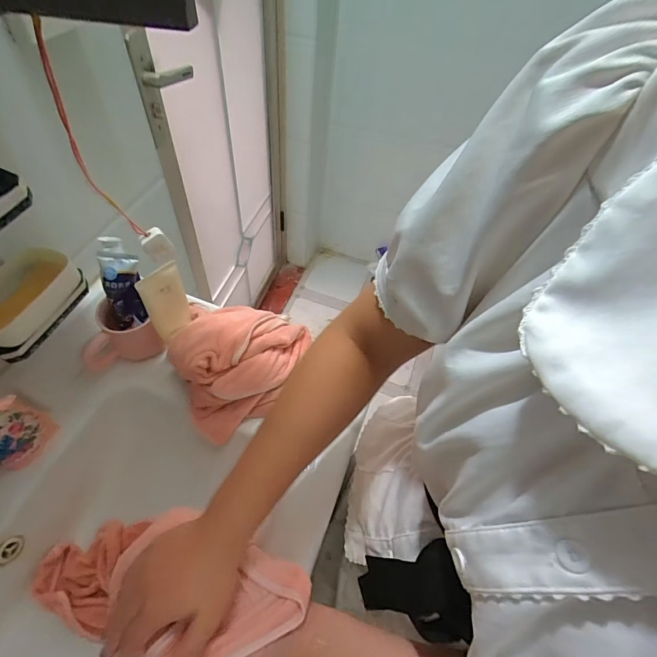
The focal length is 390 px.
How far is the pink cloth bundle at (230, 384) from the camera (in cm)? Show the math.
Endpoints: (284, 315), (204, 437)
Physical size ≈ 20.4 cm
Size in pixels = √((284 - 204)² + (437 - 315)²) = 146 px
Depth = focal length · physical size / size in pixels = 390 · 20.4 / 146 = 54.5 cm
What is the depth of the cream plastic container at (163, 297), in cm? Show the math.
Endpoints: (154, 271), (180, 329)
Physical size ≈ 8.6 cm
Size in pixels = √((180 - 154)² + (329 - 271)²) = 64 px
Depth = focal length · physical size / size in pixels = 390 · 8.6 / 64 = 52.4 cm
